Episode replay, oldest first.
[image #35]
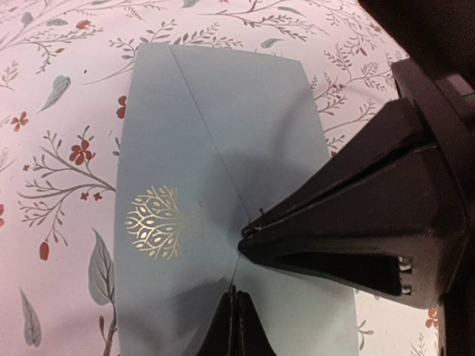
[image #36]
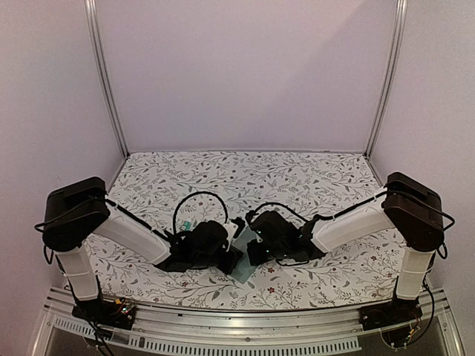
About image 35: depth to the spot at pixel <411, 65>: 6.7 cm
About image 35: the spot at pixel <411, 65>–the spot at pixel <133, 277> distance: 13.3 cm
